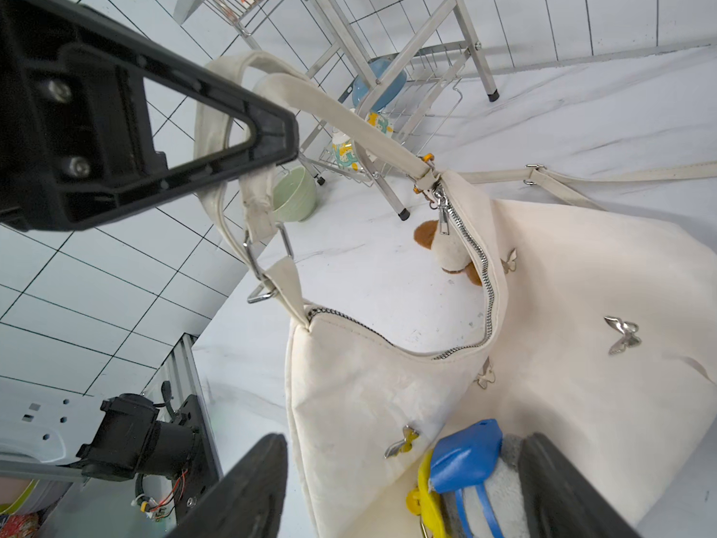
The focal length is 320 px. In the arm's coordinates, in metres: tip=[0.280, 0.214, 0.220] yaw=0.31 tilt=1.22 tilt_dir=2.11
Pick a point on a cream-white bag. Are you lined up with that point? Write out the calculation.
Cream-white bag: at (615, 323)
Going straight down, the gripper lands at: (552, 513)
Gap right in the picture ≈ 0.080 m
Gap up in the picture ≈ 0.103 m
Picture right, in the arm's axes = (cos(yaw), sin(yaw)) = (cos(0.31), sin(0.31)) = (0.952, 0.305)
Picture up, in the arm's axes = (-sin(yaw), cos(yaw)) = (-0.305, 0.952)
Move = gap right · picture right + gap up · picture up = 0.080 · (0.952, 0.305) + 0.103 · (-0.305, 0.952) = (0.045, 0.122) m
Target = tip + move = (0.280, 0.214) + (0.045, 0.122) = (0.325, 0.336) m
Length of the move = √(0.045² + 0.122²) = 0.130 m
Lined up (within 0.02 m)? 0.130 ≥ 0.02, so no
